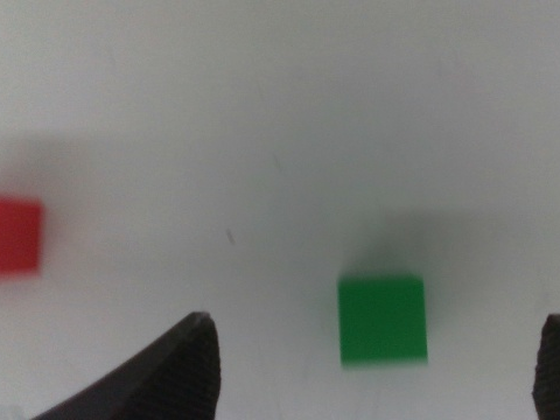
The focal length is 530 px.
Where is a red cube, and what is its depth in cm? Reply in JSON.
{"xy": [8, 237], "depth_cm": 30.7}
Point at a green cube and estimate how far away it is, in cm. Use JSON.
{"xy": [382, 317], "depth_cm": 29.6}
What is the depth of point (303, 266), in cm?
34.5
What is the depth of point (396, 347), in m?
0.295
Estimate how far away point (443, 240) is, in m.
0.348
